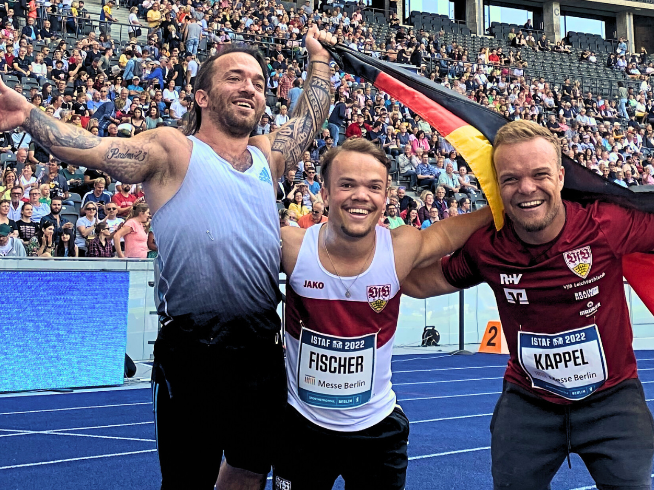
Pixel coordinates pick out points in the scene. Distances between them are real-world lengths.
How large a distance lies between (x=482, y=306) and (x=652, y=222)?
32.6 ft

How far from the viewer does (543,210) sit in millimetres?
3120

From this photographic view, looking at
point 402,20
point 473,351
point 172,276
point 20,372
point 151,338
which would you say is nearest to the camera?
point 172,276

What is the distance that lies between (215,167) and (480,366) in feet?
27.0

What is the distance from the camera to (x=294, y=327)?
128 inches

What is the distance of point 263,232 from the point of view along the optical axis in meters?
3.09

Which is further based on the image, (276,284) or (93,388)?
(93,388)

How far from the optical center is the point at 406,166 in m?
16.4

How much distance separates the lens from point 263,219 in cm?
310

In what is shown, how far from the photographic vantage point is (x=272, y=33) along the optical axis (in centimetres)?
2064

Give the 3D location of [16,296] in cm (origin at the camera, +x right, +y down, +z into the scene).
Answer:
(-320, 53, 842)

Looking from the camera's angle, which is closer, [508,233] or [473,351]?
[508,233]

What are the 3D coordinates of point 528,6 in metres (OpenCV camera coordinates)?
(10.04, -11.92, 38.77)

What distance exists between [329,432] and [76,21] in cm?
1689

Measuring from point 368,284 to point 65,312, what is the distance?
6.22 meters

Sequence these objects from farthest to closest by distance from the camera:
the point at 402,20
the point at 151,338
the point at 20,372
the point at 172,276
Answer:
1. the point at 402,20
2. the point at 151,338
3. the point at 20,372
4. the point at 172,276

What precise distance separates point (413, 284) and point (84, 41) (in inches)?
565

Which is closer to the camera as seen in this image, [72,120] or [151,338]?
[151,338]

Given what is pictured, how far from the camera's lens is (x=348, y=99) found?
17590mm

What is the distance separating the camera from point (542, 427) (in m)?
3.16

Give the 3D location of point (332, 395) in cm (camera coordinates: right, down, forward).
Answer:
(2, 59, 308)

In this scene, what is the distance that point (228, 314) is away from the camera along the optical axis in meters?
2.98

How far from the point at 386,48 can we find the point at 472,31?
1418 cm
